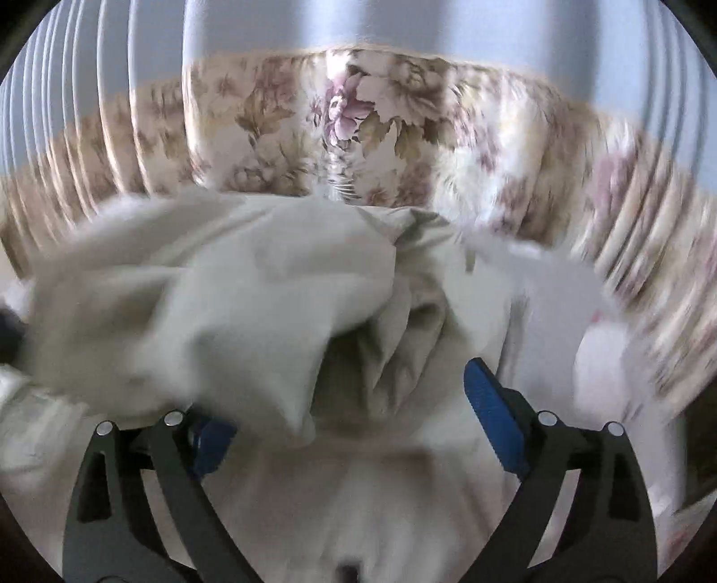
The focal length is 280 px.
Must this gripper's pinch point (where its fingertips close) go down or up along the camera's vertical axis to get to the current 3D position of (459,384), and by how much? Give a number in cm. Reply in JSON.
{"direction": "down", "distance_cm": 2.2}

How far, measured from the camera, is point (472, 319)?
0.18 metres

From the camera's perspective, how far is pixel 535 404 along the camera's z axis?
163mm

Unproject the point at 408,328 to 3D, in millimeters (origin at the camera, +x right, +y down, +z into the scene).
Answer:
(32, 27, 182)

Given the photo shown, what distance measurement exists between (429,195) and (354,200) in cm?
14.1

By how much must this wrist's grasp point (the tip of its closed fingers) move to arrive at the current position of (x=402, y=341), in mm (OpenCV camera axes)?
(26, -3, 43)

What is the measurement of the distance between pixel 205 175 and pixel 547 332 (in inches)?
21.47

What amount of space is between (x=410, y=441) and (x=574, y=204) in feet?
1.53

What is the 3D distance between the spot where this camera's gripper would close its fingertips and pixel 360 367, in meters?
0.02

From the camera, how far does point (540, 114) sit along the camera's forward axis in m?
0.26

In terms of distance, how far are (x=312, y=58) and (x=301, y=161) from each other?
20.1 centimetres

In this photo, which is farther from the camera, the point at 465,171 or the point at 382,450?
the point at 465,171

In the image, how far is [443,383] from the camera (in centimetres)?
15.4

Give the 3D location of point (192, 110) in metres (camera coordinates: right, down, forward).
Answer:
(-0.276, -0.292, 0.321)

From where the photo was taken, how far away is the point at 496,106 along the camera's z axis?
0.29m

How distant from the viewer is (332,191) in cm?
44.9

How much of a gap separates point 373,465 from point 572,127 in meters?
0.55

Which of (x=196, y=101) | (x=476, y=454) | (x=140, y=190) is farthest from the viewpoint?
(x=140, y=190)

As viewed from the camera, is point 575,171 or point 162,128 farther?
point 162,128

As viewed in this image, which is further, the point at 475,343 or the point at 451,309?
the point at 451,309

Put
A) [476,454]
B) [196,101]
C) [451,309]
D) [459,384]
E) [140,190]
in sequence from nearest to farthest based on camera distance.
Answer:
[476,454] < [459,384] < [451,309] < [196,101] < [140,190]

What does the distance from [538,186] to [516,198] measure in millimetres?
120

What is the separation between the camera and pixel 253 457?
0.13 meters

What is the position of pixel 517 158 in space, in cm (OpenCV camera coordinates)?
(22.0, -18.1, 31.1)

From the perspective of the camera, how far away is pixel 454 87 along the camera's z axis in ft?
1.07

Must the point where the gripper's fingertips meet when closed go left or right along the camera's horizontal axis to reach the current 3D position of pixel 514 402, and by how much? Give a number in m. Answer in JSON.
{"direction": "right", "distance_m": 0.050}

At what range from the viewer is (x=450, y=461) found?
127mm
